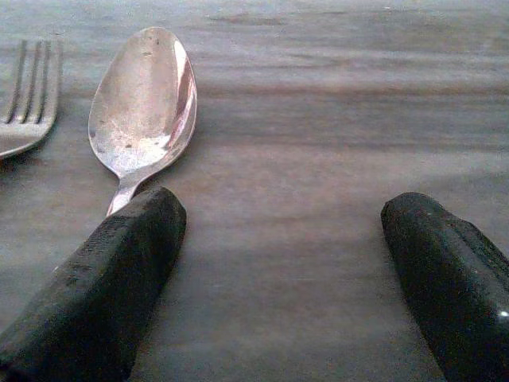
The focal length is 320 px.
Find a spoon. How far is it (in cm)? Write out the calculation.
Location: (142, 103)
Opposite edges: (88, 121), (195, 121)
Apparent span = 195 - 88 = 107 px
Actual span ≈ 4.0 cm
Depth = focal length × actual span / apparent span = 320 × 4.0 / 107 = 12.0 cm
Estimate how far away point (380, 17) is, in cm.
18.3
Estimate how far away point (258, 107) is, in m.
0.13
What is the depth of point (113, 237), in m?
0.07
